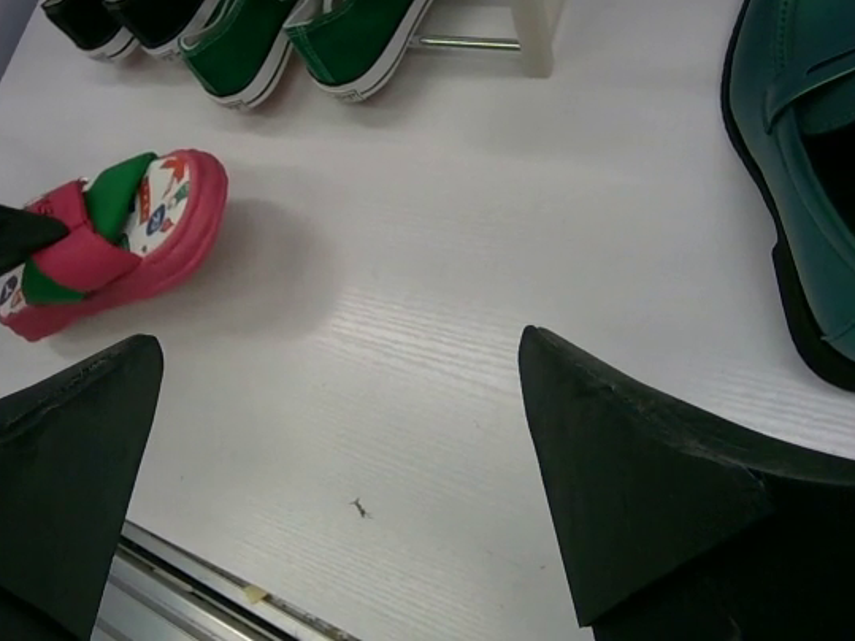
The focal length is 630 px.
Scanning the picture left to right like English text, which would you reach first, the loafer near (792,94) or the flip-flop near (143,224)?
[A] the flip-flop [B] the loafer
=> [A] the flip-flop
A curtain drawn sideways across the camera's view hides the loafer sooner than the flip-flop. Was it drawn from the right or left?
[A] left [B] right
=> [B] right
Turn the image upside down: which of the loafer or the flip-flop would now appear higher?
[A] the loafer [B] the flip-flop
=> [B] the flip-flop
